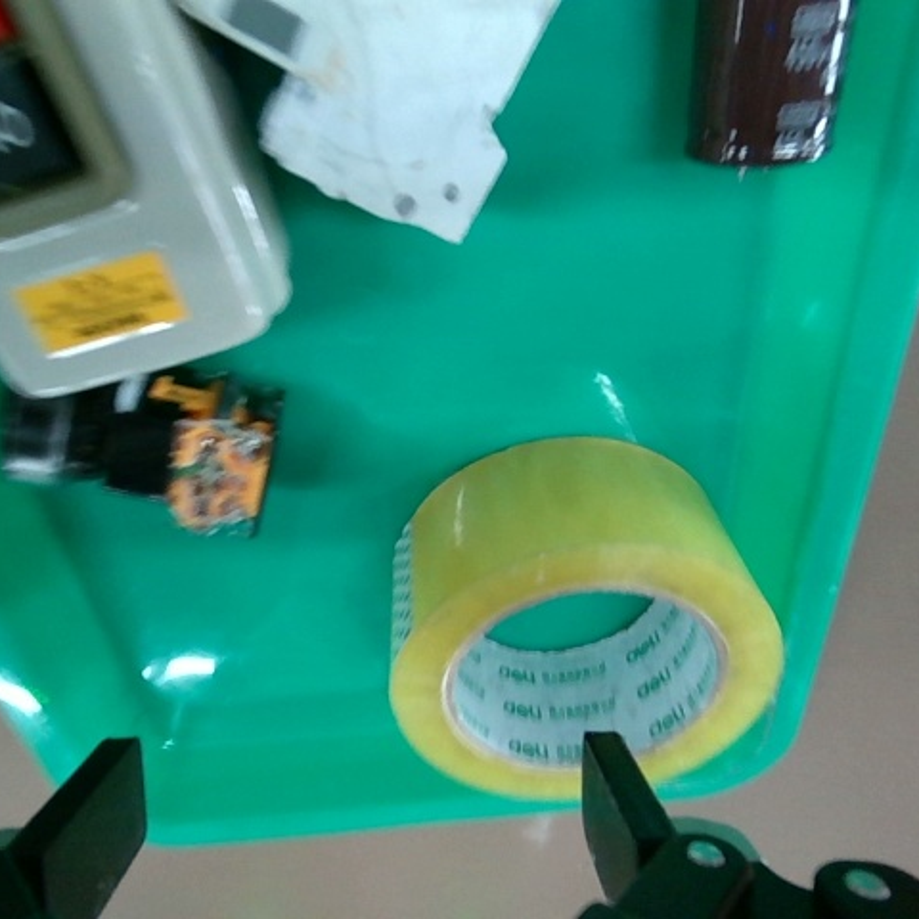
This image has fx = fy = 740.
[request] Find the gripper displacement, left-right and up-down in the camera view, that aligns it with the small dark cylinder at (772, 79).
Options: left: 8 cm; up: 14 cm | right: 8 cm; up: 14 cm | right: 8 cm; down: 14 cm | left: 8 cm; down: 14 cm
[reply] right: 8 cm; up: 14 cm
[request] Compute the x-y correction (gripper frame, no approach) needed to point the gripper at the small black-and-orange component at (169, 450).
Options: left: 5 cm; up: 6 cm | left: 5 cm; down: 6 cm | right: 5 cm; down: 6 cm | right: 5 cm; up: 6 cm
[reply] left: 5 cm; up: 6 cm
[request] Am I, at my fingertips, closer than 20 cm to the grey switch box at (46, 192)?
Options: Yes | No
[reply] Yes
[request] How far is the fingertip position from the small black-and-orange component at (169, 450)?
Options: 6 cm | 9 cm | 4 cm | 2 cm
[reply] 9 cm
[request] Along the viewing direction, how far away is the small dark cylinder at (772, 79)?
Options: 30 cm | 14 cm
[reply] 14 cm
